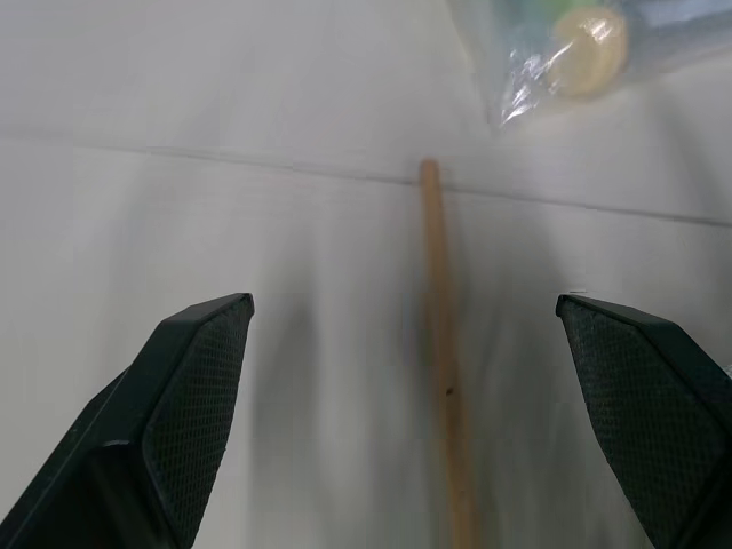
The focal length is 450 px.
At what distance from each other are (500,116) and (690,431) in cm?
15.6

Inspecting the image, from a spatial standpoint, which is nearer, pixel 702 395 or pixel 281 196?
pixel 702 395

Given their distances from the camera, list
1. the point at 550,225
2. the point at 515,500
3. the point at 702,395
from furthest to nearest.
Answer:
the point at 550,225
the point at 515,500
the point at 702,395

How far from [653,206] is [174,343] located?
0.572ft

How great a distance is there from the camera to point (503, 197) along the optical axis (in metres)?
0.167

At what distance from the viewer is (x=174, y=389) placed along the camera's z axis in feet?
0.209

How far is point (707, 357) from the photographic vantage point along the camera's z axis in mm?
68

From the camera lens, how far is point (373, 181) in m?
0.168

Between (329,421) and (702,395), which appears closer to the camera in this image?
(702,395)

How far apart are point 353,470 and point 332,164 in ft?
0.354

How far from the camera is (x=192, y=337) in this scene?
0.071 meters

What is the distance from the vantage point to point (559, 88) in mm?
192

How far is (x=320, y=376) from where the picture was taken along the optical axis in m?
0.130

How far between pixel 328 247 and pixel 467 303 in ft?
0.160

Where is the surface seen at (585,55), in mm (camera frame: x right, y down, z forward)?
(91, -93, 186)

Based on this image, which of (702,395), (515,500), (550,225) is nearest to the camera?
(702,395)

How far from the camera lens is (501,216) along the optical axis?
163mm

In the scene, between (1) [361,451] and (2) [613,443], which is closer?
(2) [613,443]

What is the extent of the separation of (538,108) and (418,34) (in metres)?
0.071

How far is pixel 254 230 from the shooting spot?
0.154 m

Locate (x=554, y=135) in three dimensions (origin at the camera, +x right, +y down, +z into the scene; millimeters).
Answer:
(78, -59, 185)

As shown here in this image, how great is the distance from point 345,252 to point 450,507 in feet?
0.267

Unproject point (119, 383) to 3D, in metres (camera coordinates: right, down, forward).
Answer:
(-0.035, 0.015, 0.064)
